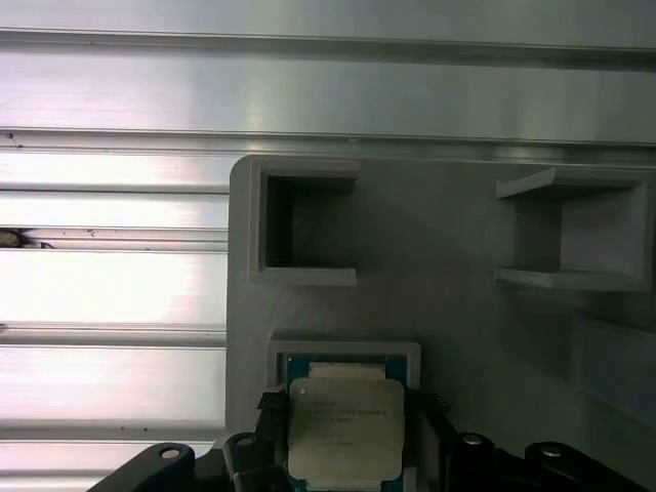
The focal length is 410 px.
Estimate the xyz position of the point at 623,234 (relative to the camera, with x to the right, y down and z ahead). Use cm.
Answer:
(9.7, -0.5, 13.1)

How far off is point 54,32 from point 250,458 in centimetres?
18.0

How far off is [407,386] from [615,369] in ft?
0.244

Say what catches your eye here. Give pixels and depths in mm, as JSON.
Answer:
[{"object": "cpu", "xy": [346, 425], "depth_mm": 147}]

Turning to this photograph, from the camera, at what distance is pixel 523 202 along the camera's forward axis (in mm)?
163

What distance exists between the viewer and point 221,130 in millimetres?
166

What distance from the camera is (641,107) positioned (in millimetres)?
170

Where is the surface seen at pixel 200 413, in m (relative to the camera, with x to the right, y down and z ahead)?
(-0.053, 0.068, 0.168)

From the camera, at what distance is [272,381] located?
0.151m

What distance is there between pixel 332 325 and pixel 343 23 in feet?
0.406

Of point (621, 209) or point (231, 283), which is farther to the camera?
point (231, 283)

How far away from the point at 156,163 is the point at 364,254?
0.093 m

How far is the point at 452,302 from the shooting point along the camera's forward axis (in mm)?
163

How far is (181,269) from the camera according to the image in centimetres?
16.6

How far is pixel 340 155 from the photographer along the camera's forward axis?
0.169 m

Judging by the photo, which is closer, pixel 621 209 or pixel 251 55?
pixel 621 209

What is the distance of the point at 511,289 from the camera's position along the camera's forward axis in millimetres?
164
